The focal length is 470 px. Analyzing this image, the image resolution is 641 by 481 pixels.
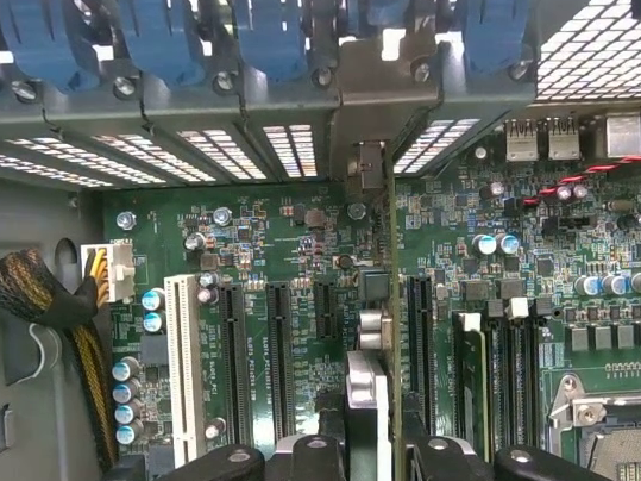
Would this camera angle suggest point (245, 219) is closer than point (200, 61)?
No

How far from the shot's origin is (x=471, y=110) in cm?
10.5

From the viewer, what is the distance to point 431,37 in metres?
0.095

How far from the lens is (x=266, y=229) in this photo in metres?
0.208

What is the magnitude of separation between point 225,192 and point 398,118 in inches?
4.53

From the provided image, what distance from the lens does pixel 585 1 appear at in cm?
9.6

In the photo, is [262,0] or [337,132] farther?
[337,132]

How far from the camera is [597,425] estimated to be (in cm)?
20.2

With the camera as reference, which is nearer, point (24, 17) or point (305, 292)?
point (24, 17)

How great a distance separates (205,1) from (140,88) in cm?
2.2

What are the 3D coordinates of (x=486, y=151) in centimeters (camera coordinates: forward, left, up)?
(19.8, -7.1, 3.8)

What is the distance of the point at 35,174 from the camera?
15.7 centimetres

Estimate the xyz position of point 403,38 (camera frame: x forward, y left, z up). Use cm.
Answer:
(9.6, -1.7, 4.1)

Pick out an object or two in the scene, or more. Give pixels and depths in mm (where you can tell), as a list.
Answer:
- blue latches (262, 24): 85 mm
- green motherboard (286, 250): 207 mm
- gpu (374, 357)

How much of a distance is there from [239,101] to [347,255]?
116 mm

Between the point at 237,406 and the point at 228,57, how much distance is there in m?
0.155

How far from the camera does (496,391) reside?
20.4cm

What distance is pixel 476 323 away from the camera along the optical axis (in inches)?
7.31
